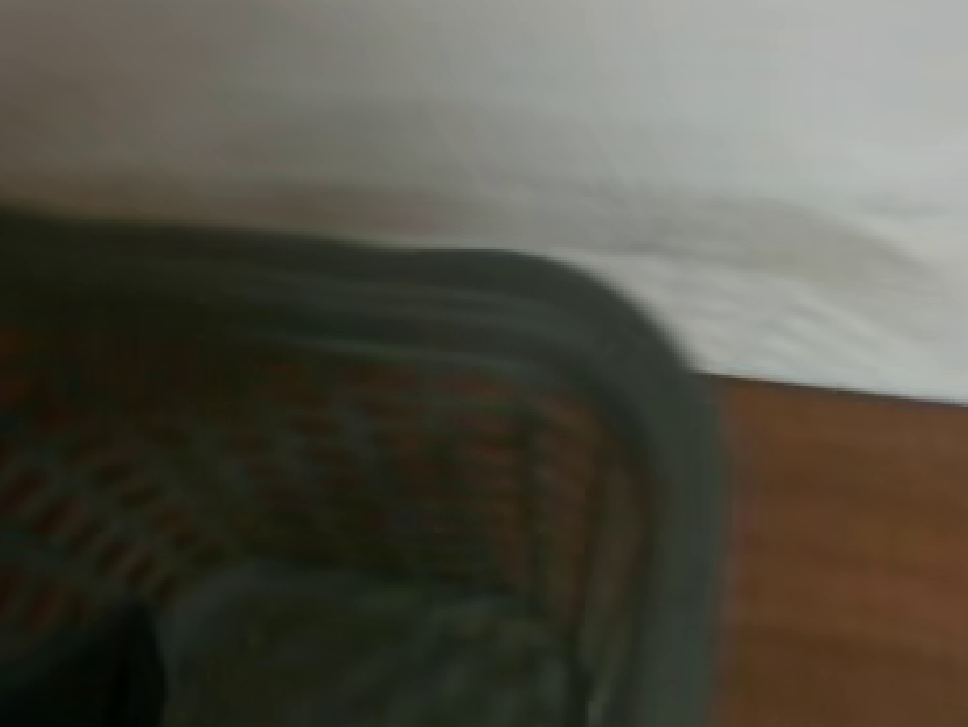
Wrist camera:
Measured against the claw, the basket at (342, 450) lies left.
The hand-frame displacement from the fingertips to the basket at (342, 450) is 9.8 cm to the left, 12.0 cm down and 21.5 cm forward.
